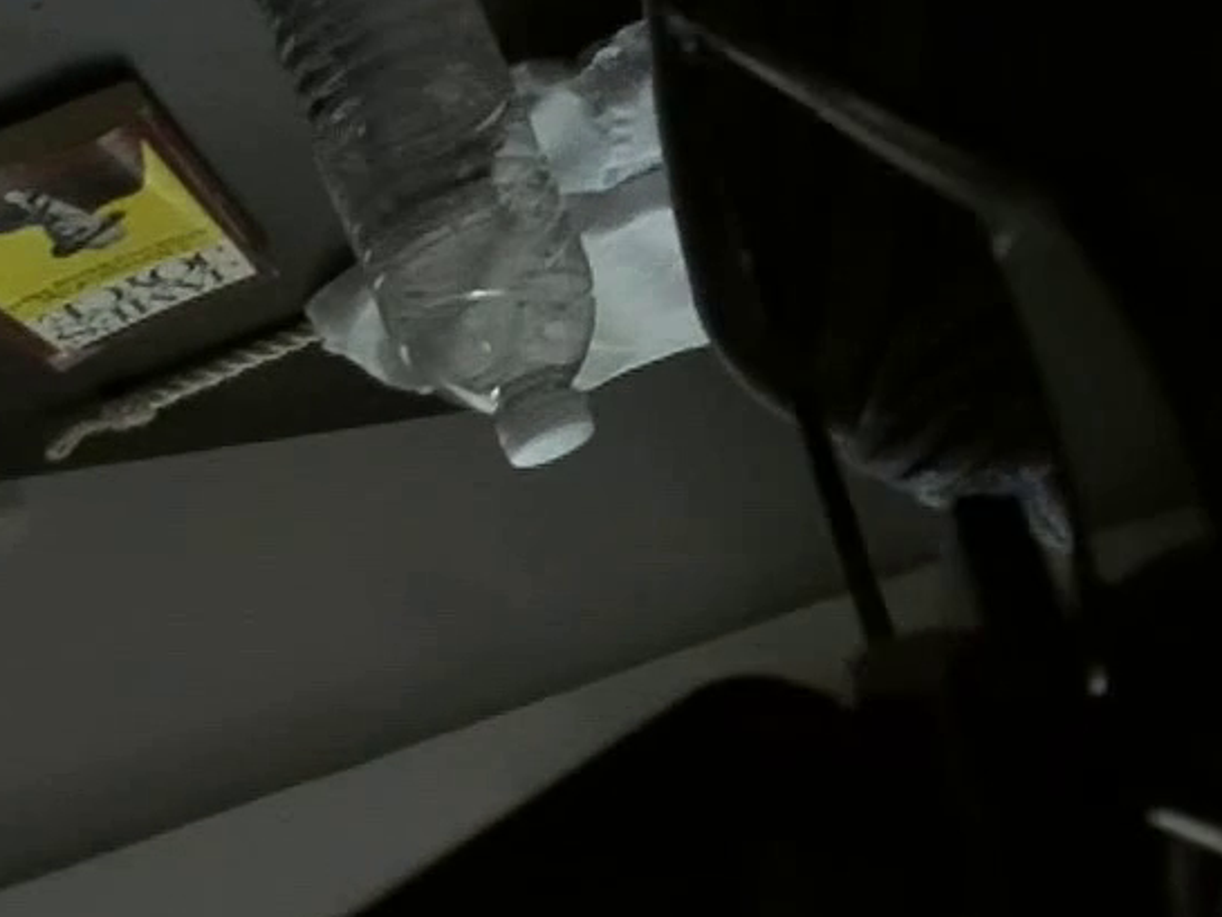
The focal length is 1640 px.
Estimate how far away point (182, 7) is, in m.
0.538
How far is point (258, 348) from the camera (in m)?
0.805
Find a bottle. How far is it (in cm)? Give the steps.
Location: (433, 146)
Edges: (334, 203), (529, 121)
Apparent size = √((529 − 334)² + (203 − 121)²) = 212 px
Real size ≈ 6.5 cm
Distance = focal length × real size ÷ apparent size = 1640 × 6.5 ÷ 212 = 50.3 cm
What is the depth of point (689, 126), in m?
0.537
